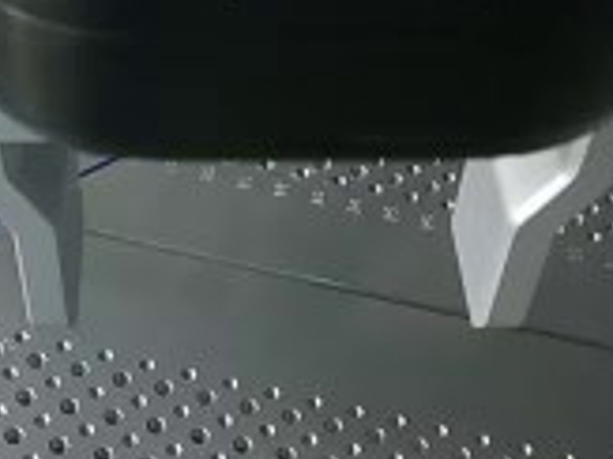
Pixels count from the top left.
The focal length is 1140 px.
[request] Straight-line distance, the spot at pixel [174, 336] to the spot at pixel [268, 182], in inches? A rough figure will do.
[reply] Roughly 4 inches.
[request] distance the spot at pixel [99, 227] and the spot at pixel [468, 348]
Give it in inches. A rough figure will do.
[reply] 8 inches
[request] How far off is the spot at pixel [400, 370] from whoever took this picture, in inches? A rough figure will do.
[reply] About 22 inches from the camera.
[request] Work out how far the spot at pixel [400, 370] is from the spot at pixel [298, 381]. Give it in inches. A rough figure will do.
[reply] approx 2 inches
